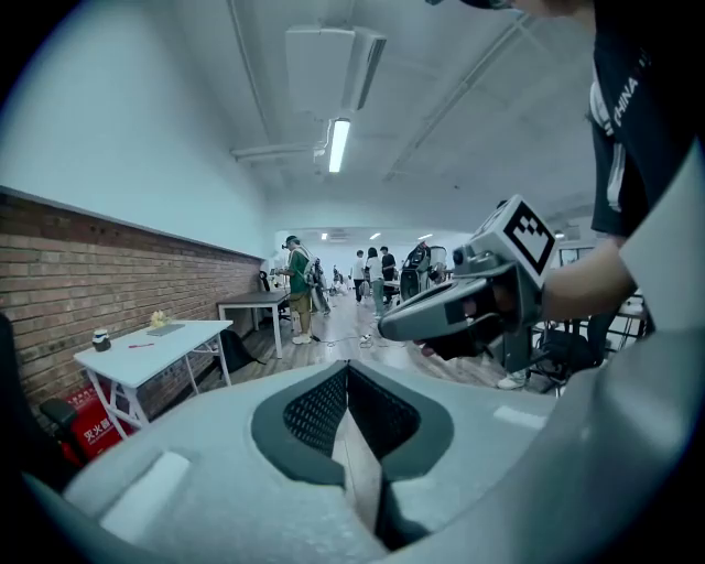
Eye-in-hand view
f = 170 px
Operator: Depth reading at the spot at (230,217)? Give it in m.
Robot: I'd estimate 1.93 m.
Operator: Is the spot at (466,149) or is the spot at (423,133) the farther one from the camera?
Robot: I'd go with the spot at (466,149).
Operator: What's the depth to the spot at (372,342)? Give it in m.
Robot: Estimated at 2.43 m.
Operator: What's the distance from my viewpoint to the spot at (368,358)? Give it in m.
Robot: Somewhere near 1.96 m.
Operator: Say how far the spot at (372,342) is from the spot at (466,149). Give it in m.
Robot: 4.02 m
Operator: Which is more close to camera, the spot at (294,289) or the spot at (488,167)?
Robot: the spot at (294,289)
